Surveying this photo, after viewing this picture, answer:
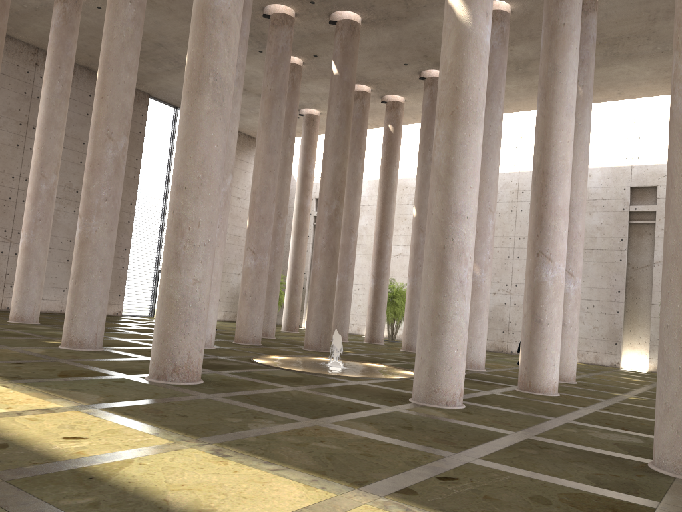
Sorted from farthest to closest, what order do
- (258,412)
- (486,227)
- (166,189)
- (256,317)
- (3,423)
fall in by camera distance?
(166,189), (256,317), (486,227), (258,412), (3,423)

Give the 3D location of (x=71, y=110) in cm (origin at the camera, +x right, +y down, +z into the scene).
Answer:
(-1133, -612, 2483)

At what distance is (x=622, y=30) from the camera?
705 inches

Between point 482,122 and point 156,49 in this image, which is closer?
point 482,122

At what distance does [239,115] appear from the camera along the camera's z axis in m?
15.9

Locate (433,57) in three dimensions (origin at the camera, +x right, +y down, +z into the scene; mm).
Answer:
(3314, -7068, 21069)

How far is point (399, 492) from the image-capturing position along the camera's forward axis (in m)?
4.58

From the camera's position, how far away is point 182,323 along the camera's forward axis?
8935 millimetres

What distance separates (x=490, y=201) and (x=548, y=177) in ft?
13.8

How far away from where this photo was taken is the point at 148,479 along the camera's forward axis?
4327 millimetres

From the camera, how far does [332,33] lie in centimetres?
1996

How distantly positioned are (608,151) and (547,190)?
47.8 ft

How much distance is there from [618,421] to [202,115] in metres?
8.11

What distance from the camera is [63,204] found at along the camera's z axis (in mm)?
24659

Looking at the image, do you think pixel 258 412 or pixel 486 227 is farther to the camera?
pixel 486 227

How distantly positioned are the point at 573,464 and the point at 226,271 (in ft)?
90.7

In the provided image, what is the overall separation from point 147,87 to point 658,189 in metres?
22.4

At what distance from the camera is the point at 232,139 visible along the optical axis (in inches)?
614

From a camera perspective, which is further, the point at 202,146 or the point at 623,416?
the point at 623,416

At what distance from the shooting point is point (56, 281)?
24.5 metres

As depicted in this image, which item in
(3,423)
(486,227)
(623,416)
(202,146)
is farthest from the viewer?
(486,227)

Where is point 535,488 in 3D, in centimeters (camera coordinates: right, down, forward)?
(167, 199, 506)

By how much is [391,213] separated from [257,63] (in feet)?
26.5
